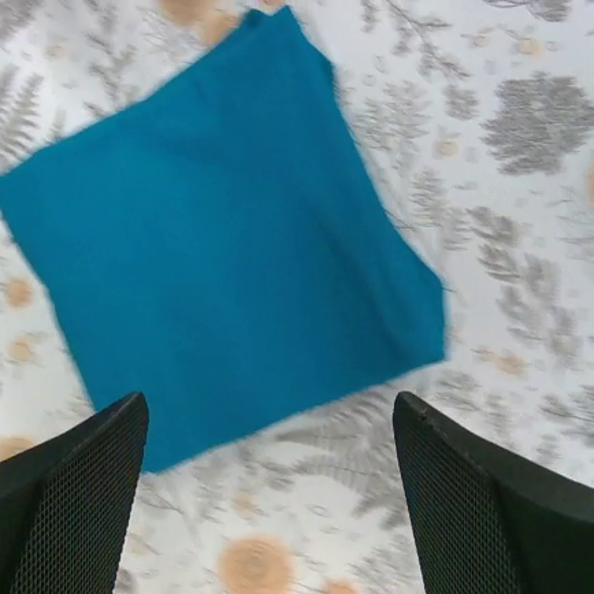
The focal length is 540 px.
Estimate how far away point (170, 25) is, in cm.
33.8
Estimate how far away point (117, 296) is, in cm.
34.1
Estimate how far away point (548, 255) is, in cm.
30.6
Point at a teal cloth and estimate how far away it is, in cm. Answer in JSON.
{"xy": [223, 263], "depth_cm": 33.2}
